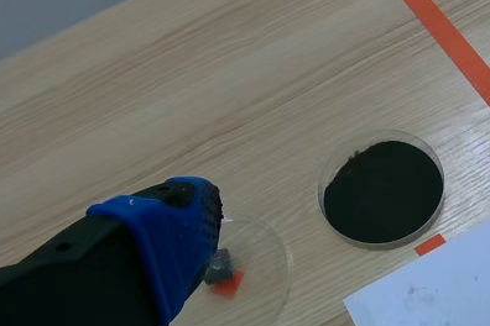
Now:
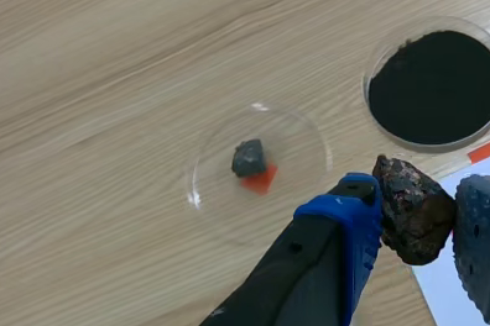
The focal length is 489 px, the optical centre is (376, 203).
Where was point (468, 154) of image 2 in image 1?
[415, 249]
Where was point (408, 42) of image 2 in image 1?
[357, 153]
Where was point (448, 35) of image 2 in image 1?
[391, 144]
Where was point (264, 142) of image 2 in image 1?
[231, 251]
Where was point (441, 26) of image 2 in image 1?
[384, 137]
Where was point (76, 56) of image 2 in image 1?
[59, 183]
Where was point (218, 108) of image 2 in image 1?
hidden
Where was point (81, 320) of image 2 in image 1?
out of view
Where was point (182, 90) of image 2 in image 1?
hidden
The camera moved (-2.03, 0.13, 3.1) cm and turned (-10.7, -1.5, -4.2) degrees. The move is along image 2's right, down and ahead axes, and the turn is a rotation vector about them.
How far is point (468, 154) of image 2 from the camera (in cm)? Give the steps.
Match in image 1: (415, 249)
Lens distortion: small
Without the rotation = (415, 249) rotated by (10.7, 1.5, 4.2) degrees = (428, 161)
Parallax in x = 428 - 468 = -40 px
Pixels from centre = 428 - 376 = 52 px
Depth = (focal length * move right - pixels from centre * move ahead) / parallax = (489 * (-2.03) - 52 * 3.1) / (-40) = (-992.67 - 161.2) / (-40) = -1153.87 / (-40) = 28.8 cm
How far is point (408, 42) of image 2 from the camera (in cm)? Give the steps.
Match in image 1: (357, 153)
Lens distortion: small
Without the rotation = (357, 153) rotated by (10.7, 1.5, 4.2) degrees = (377, 57)
Parallax in x = 377 - 408 = -31 px
Pixels from centre = 377 - 376 = 1 px
Depth = (focal length * move right - pixels from centre * move ahead) / parallax = (489 * (-2.03) - 1 * 3.1) / (-31) = (-992.67 - 3.1) / (-31) = -995.77 / (-31) = 32.1 cm
